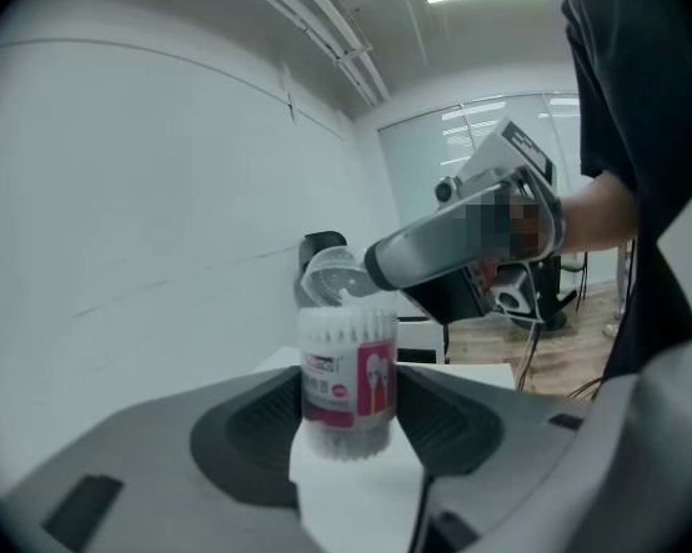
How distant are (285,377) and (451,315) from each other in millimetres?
142

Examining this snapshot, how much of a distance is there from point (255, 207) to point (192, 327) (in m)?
0.584

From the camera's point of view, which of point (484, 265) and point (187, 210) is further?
point (187, 210)

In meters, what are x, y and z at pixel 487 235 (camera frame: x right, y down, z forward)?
(0.065, -0.019, 0.073)

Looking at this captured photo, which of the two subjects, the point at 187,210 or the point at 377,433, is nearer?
the point at 377,433

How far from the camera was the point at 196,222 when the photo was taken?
1.901ft

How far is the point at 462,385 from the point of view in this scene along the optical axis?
62 mm

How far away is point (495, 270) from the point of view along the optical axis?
128mm

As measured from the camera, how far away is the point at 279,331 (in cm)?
85.8

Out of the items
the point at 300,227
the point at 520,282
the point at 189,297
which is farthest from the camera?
the point at 300,227

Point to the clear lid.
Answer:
[327,276]

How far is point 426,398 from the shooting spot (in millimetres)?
66

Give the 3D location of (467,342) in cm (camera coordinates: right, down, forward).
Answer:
(103.0, 56.6, 137.9)

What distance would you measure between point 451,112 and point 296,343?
9.240 feet

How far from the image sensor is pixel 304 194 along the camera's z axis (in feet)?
3.743

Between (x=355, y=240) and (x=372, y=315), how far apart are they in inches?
64.93

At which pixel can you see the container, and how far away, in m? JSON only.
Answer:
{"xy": [349, 381], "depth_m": 0.076}

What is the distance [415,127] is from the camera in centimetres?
185.0

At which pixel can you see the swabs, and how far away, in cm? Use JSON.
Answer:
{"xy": [346, 323], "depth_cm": 7.9}

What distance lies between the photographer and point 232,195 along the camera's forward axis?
71.6 centimetres
